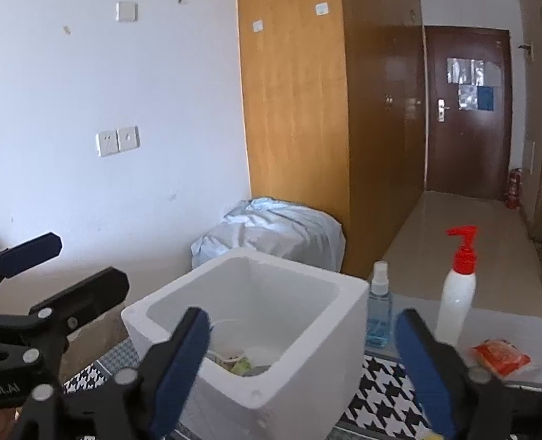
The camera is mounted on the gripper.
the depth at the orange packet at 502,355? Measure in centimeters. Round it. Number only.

30

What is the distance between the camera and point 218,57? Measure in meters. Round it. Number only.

1.41

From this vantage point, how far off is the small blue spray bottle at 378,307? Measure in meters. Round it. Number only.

0.39

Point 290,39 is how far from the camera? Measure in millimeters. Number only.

1336

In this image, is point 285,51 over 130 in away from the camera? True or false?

false

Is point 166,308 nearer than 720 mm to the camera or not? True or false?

true

